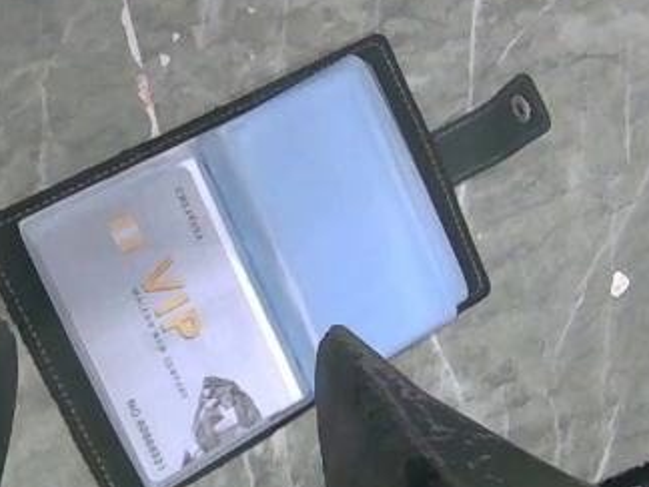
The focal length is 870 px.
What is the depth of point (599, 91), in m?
0.34
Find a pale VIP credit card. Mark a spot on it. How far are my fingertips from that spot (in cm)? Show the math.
Where the fingertips would meet: pixel (164, 335), depth ≈ 14.9 cm
Pale VIP credit card: pixel (135, 253), depth ≈ 26.9 cm
Ahead = object depth - fingertip depth = 26.9 - 14.9 = 12.0 cm
Right of the fingertips ≈ -1.4 cm
Down from the fingertips ≈ -1.1 cm
Total distance = √(ahead² + right² + down²) = √(12.0² + (-1.4)² + (-1.1)²) = 12.1 cm
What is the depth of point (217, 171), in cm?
27.8
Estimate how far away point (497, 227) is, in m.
0.32
